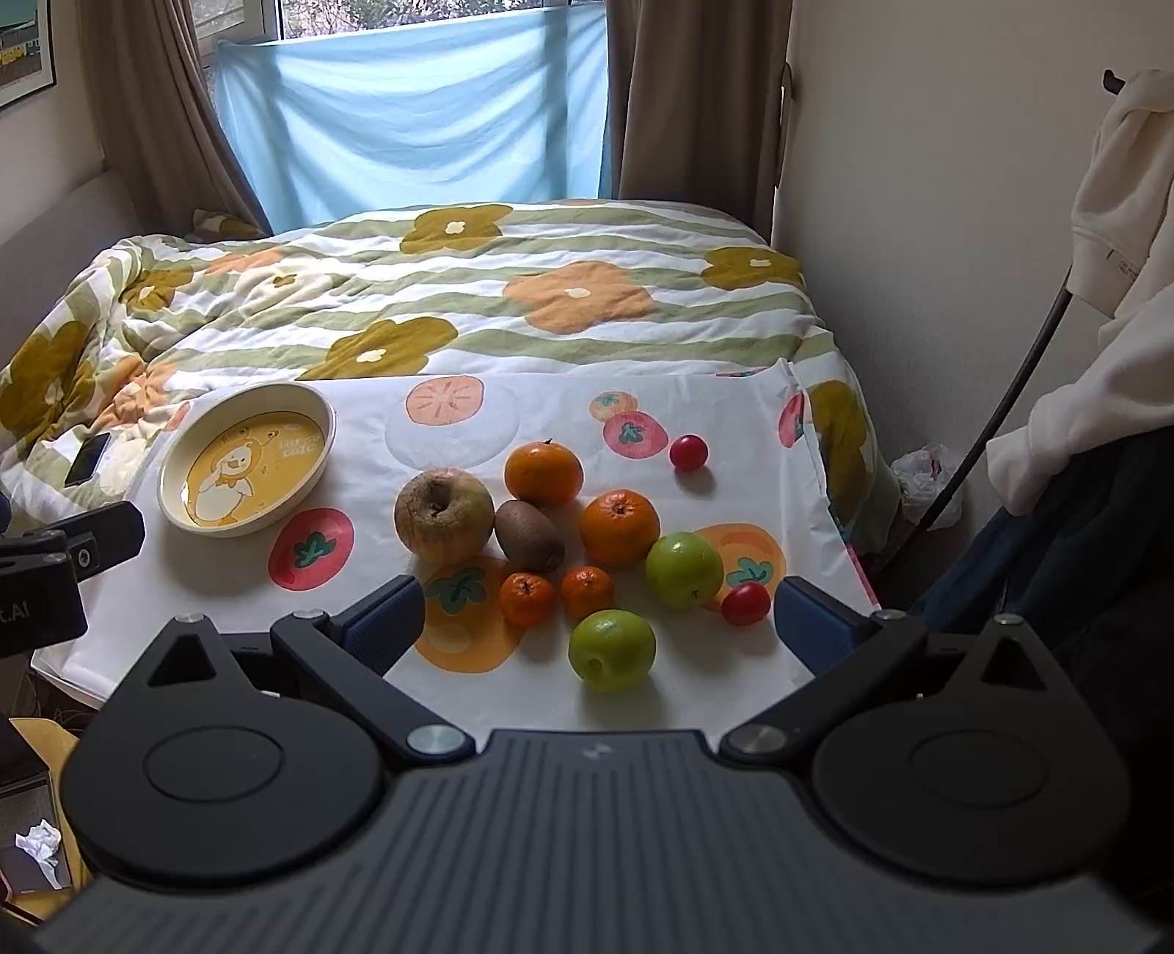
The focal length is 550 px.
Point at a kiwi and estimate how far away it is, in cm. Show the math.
Pixel: (530, 534)
Opposite edges: (510, 500), (547, 574)
Size in the image = √((547 − 510)² + (574 − 500)²) = 83 px
True size ≈ 6.0 cm
Distance = focal length × true size ÷ size in the image = 550 × 6.0 ÷ 83 = 39.8 cm
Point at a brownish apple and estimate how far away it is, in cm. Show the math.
Pixel: (442, 516)
Opposite edges: (415, 477), (475, 557)
Size in the image = √((475 − 415)² + (557 − 477)²) = 100 px
True size ≈ 7.1 cm
Distance = focal length × true size ÷ size in the image = 550 × 7.1 ÷ 100 = 39.0 cm
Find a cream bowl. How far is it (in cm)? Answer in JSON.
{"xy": [246, 463], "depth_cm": 45.9}
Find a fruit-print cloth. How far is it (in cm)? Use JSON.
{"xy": [514, 683], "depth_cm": 33.3}
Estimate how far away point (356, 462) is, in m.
0.472
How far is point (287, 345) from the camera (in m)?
0.949
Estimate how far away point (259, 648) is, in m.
0.076
